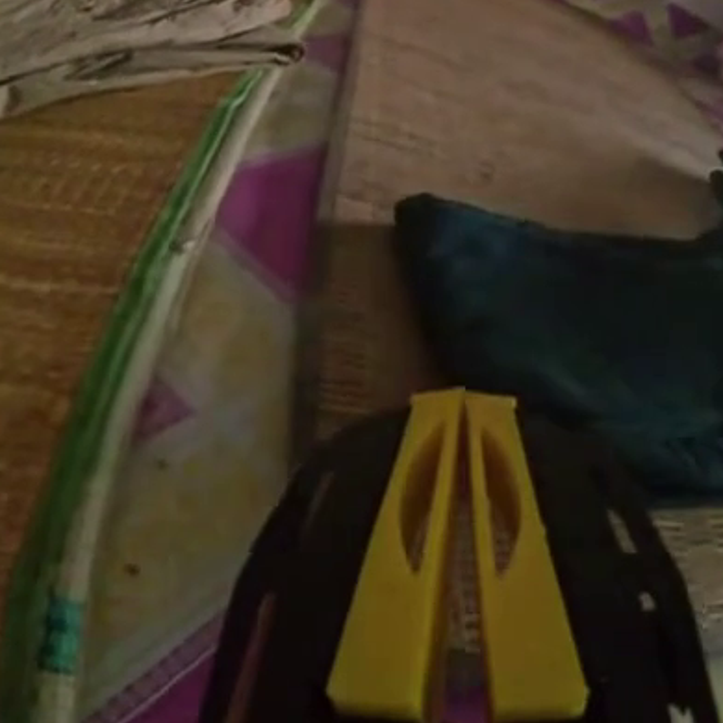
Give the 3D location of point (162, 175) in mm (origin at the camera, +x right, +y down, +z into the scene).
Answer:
(-162, -146, 395)

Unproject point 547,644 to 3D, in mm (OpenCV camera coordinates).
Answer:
(24, 39, 62)

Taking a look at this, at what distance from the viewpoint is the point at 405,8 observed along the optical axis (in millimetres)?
907

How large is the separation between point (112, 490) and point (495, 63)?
2.859 feet

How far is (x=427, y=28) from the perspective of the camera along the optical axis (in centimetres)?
84.3

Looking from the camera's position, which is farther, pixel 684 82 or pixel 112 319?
pixel 684 82

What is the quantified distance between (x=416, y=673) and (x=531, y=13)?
1613mm

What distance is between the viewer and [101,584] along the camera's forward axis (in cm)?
22.4

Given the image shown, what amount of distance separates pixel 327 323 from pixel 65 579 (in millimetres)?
212

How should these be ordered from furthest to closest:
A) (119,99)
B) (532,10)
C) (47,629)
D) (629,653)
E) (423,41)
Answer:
(532,10) > (423,41) > (119,99) > (47,629) > (629,653)

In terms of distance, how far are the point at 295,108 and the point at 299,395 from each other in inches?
14.90

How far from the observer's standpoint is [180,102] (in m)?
0.467

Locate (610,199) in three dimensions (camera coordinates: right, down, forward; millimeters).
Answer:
(299, -206, 579)

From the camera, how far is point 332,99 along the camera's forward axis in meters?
0.579

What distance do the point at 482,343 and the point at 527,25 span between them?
117.1 centimetres

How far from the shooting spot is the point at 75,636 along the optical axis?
0.653 ft

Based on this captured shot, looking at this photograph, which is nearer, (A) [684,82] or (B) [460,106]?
(B) [460,106]

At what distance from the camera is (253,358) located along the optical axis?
0.330 metres

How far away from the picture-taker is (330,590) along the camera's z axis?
0.249 feet

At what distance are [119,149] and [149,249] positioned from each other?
0.436ft

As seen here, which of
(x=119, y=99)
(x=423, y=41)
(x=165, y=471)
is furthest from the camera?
(x=423, y=41)

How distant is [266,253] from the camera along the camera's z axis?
39.3 cm
